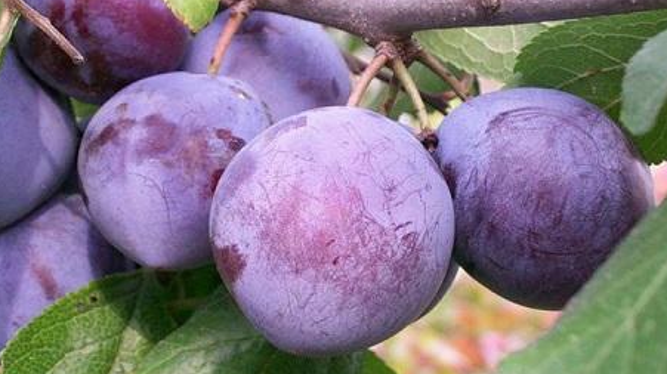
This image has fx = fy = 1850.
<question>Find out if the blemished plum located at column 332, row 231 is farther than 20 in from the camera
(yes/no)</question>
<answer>no</answer>
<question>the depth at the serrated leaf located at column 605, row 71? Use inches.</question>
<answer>13</answer>
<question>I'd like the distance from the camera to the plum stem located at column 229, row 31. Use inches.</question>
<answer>13</answer>
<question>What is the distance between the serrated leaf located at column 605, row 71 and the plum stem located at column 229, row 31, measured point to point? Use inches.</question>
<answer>3</answer>
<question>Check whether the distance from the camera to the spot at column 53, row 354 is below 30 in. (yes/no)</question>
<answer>yes</answer>
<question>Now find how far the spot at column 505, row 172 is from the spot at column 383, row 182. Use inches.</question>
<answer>1</answer>
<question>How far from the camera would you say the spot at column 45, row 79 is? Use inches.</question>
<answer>13</answer>
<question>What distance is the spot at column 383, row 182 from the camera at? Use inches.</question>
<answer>11</answer>
